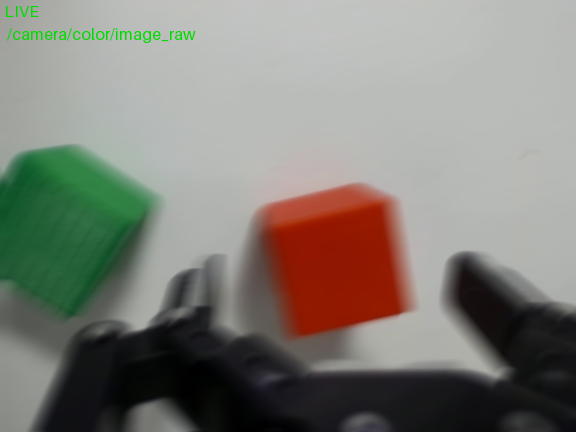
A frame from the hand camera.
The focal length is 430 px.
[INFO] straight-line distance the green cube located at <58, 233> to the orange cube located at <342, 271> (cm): 11
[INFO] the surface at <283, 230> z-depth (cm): 16
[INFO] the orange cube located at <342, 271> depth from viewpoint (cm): 17
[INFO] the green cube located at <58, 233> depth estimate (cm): 15
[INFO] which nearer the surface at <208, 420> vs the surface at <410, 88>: surface at <208, 420>
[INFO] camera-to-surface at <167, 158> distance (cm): 20
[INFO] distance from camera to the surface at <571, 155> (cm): 23
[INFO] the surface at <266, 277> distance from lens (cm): 22
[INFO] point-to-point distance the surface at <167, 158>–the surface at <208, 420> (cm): 13
